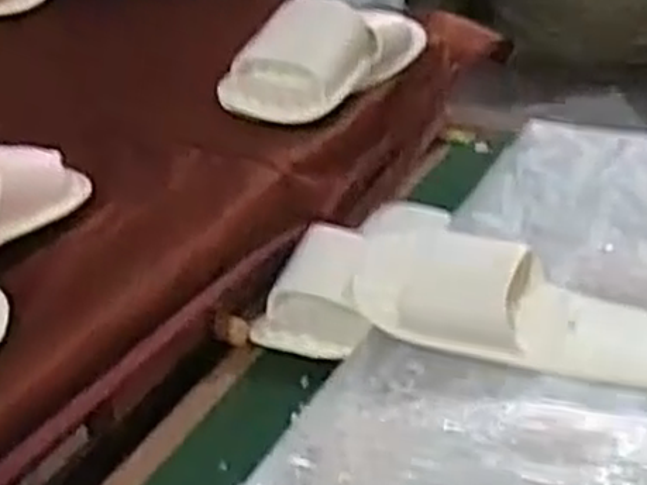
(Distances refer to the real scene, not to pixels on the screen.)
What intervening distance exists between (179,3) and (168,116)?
0.424 ft

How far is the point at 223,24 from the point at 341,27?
1.346ft

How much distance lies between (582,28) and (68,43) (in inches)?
74.48

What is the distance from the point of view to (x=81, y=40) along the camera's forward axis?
1194mm

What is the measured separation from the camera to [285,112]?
2.749 feet

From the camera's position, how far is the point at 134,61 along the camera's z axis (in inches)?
48.18

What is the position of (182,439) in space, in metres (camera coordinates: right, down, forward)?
(-0.090, 0.126, 0.677)

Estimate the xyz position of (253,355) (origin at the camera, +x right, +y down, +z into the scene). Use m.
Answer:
(-0.051, 0.082, 0.761)

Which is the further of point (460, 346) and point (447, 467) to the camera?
point (460, 346)

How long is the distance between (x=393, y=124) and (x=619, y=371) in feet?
1.055

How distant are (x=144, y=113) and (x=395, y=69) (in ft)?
1.275

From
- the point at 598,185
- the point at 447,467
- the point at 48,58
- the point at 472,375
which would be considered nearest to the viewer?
the point at 447,467

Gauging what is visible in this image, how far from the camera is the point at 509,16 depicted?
9.406ft

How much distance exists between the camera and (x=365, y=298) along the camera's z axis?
0.750 m

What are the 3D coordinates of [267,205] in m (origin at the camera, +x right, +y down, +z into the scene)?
(-0.039, -0.026, 0.745)

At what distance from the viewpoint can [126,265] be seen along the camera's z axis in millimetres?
663

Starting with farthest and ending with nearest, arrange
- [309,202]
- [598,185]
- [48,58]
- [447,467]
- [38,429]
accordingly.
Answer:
1. [48,58]
2. [598,185]
3. [309,202]
4. [447,467]
5. [38,429]

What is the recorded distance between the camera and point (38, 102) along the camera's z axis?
117.8 cm

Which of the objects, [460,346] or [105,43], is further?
[105,43]

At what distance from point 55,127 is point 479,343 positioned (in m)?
0.650

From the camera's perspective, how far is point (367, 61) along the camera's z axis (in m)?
0.912

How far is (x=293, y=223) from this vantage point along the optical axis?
78.7cm

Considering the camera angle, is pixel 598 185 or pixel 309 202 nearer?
pixel 309 202
